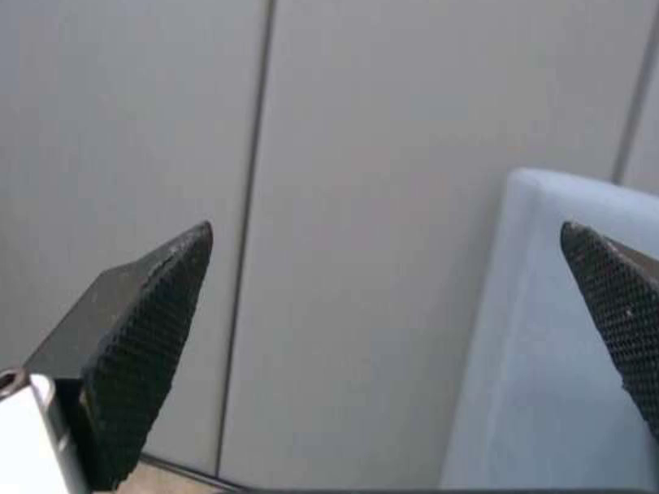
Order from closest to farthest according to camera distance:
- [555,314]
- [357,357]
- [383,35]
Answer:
1. [555,314]
2. [383,35]
3. [357,357]

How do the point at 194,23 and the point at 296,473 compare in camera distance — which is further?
the point at 296,473

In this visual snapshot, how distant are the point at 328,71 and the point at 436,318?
337mm

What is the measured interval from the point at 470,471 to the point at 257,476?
0.407m

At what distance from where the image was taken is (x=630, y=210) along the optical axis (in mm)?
443

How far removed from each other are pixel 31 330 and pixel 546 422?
88.1 centimetres

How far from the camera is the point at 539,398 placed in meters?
0.459

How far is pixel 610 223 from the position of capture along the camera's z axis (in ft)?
1.449

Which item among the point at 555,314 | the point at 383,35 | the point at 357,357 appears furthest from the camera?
the point at 357,357

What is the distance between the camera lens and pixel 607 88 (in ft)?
1.718

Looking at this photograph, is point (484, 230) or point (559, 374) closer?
point (559, 374)

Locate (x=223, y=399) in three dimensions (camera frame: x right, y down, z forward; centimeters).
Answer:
(-19.2, 20.8, 74.0)

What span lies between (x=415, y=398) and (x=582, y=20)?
0.496 meters

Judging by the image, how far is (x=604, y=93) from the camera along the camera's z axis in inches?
20.69

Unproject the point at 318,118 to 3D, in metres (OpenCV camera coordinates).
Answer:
(-0.017, -0.148, 0.602)

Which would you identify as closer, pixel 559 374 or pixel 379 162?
pixel 559 374

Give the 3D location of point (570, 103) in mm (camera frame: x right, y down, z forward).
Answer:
(342, -153, 535)

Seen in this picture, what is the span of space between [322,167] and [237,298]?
22.9cm

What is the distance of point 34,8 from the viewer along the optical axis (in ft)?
2.117

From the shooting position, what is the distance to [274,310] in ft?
2.240

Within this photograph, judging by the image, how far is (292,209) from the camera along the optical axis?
0.640 m

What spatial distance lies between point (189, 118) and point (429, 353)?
482mm

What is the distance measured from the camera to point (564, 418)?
45.2cm
